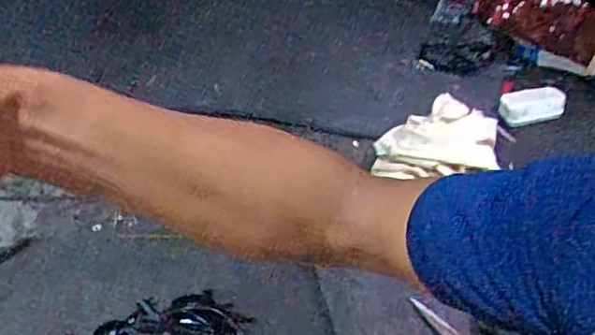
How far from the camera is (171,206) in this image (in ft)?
1.21

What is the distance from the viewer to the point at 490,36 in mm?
1375

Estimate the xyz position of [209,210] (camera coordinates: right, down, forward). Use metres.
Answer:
(-0.054, 0.026, 0.378)

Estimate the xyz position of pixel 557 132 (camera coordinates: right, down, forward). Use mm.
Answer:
(516, -70, 1223)

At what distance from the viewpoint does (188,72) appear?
1.38m

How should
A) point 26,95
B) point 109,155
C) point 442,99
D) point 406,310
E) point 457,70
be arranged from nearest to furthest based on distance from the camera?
point 26,95
point 109,155
point 406,310
point 442,99
point 457,70

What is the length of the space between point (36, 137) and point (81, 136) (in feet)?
0.07

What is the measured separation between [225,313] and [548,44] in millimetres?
940

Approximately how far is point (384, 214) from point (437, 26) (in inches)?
47.21

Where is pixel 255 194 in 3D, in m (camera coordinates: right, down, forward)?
(-0.026, 0.017, 0.385)

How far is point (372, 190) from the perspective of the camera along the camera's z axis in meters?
0.41

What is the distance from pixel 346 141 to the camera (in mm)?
1288

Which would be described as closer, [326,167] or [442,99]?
[326,167]

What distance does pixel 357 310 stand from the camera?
0.89m

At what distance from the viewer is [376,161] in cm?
113.2

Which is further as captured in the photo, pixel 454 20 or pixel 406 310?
pixel 454 20

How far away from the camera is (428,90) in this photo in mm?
1360

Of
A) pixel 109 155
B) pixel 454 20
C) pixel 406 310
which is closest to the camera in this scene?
pixel 109 155

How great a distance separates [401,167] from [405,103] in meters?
0.33

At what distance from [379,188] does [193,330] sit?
53.7 centimetres

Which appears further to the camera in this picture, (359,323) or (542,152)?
(542,152)

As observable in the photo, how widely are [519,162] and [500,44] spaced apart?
328 millimetres

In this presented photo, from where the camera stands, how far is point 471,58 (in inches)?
53.72
